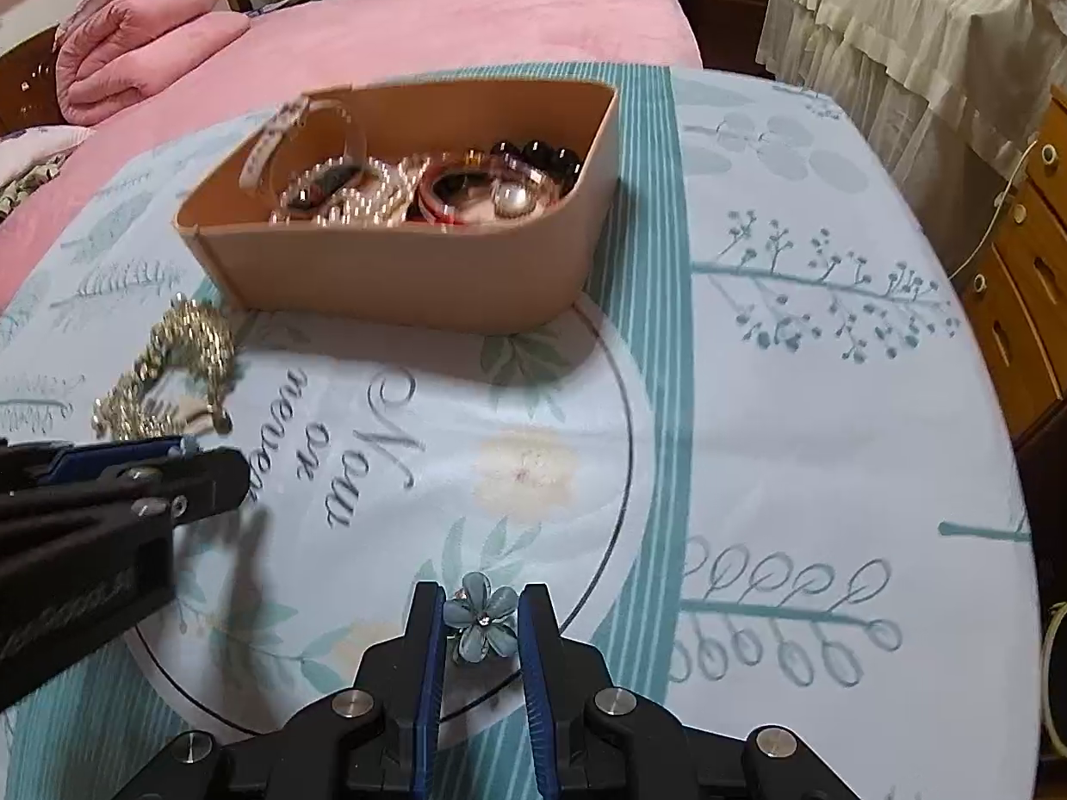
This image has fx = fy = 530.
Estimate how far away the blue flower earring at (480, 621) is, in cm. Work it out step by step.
Physical size ≈ 2.2 cm
Edge pixels: (480, 573), (480, 661)
Size in pixels = 661 - 573 = 88 px
Depth = focal length × physical size / size in pixels = 530 × 2.2 / 88 = 13.2 cm
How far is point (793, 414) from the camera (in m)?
0.15
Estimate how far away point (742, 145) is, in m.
0.22
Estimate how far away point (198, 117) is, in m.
0.77
